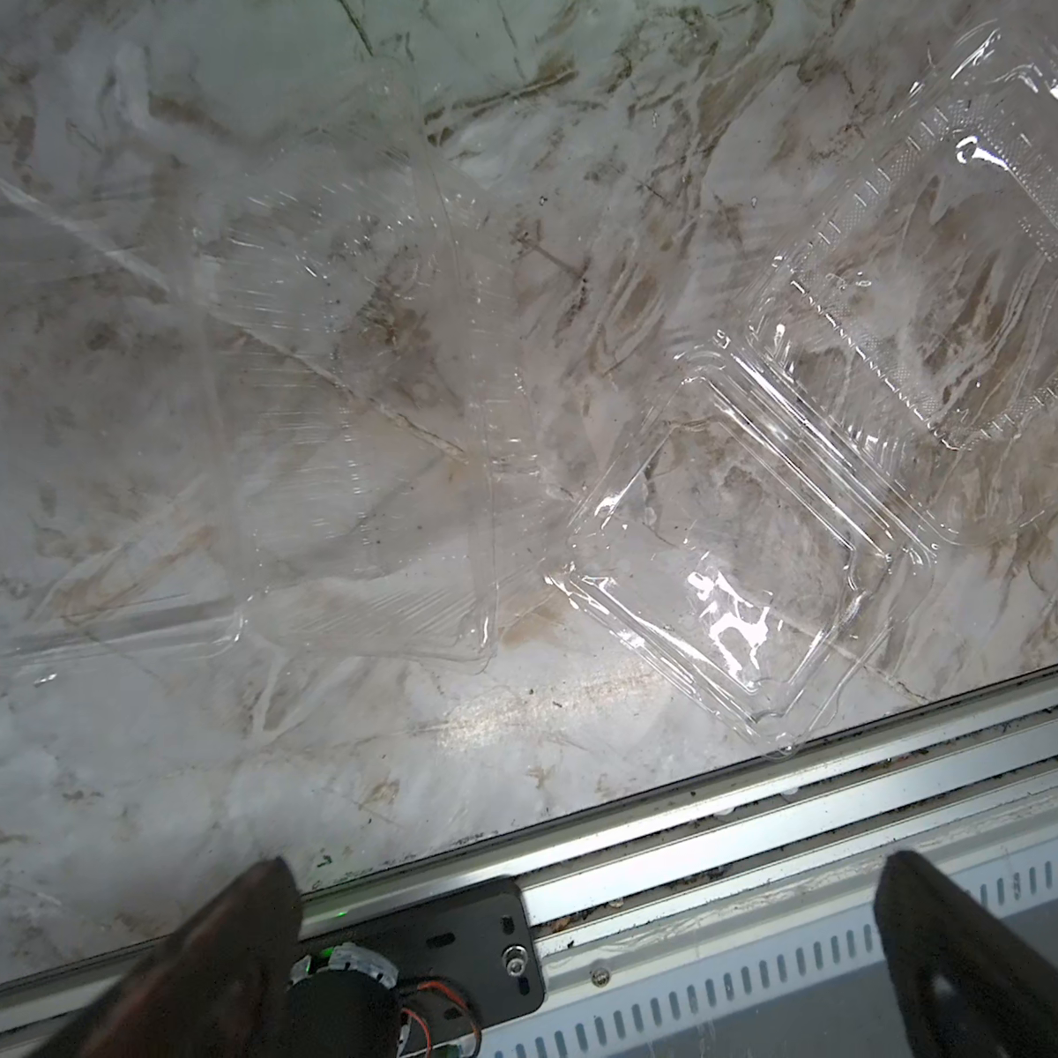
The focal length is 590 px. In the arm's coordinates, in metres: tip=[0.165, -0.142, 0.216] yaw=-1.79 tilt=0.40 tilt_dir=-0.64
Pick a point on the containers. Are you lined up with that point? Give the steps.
Containers: pixel (945, 303)
Going straight down, the gripper lands at: (520, 608)
Error right in the picture ≈ 0.225 m
Error up in the picture ≈ 0.146 m
Picture right, in the arm's axes = (cos(yaw), sin(yaw)) = (cos(-1.79), sin(-1.79)) = (-0.217, -0.976)
Picture up, in the arm's axes = (-sin(yaw), cos(yaw)) = (0.976, -0.217)
Move = error right × picture right + error up × picture up = 0.225 × (-0.217, -0.976) + 0.146 × (0.976, -0.217) = (0.094, -0.251) m
New position = tip + move = (0.165, -0.142) + (0.094, -0.251) = (0.259, -0.393) m
Distance to move = √(0.094² + (-0.251)²) = 0.268 m
Lined up (within 0.02 m)? 0.268 ≥ 0.02, so no
